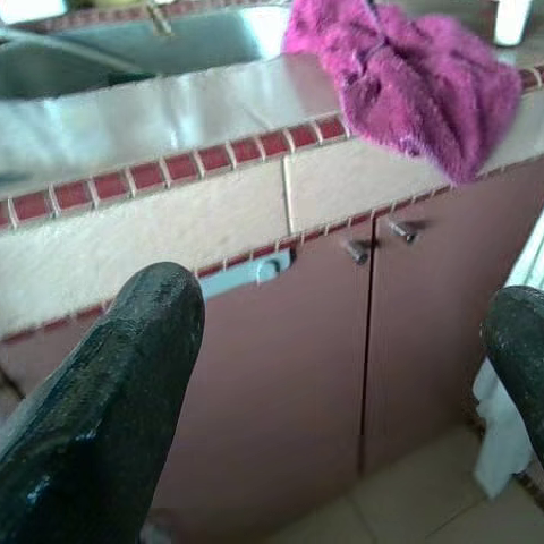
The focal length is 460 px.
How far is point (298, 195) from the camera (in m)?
0.305
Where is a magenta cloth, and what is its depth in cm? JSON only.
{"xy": [411, 79], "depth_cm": 30.2}
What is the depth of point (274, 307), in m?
0.444
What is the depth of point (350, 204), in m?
0.333
